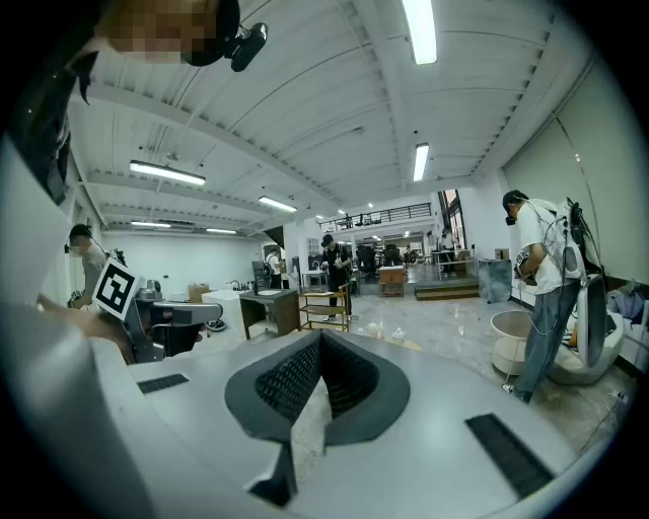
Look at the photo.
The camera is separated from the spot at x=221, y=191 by 288 centimetres.
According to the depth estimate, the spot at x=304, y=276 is 482 centimetres from the camera.
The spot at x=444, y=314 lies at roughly 209 centimetres from the camera.
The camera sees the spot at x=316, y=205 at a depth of 441 centimetres.
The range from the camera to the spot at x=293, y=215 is 492 centimetres.
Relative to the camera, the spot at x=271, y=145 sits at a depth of 187 centimetres.
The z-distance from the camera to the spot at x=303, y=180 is 284 centimetres.
